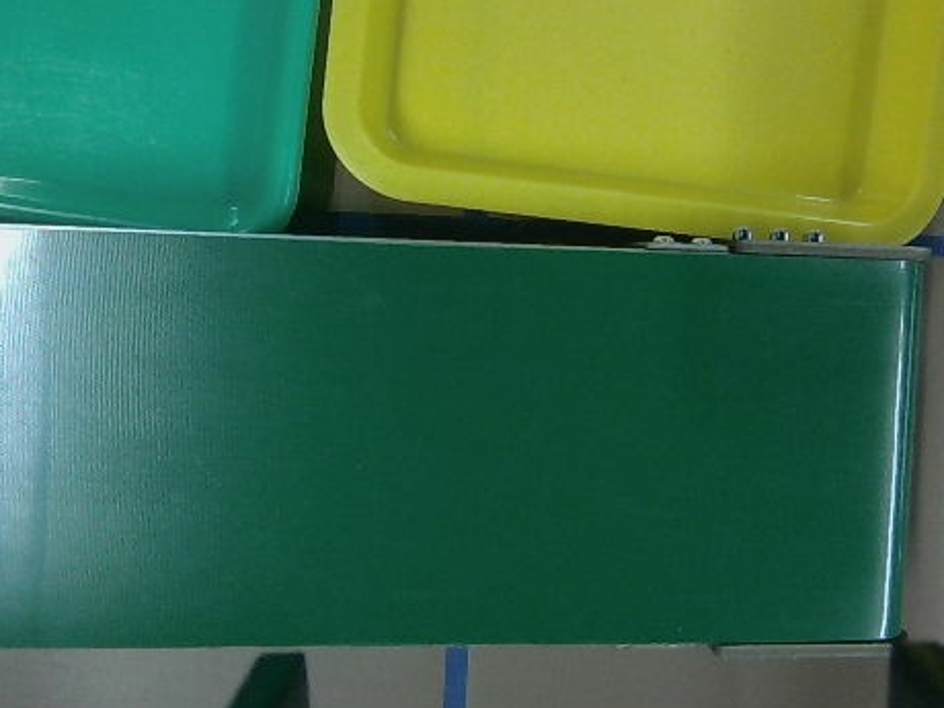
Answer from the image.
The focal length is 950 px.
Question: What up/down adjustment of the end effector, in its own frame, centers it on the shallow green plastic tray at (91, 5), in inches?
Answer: Up 6.4in.

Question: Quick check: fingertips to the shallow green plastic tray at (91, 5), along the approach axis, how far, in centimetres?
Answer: 24.7cm.

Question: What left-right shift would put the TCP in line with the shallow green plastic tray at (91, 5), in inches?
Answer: Left 7.4in.

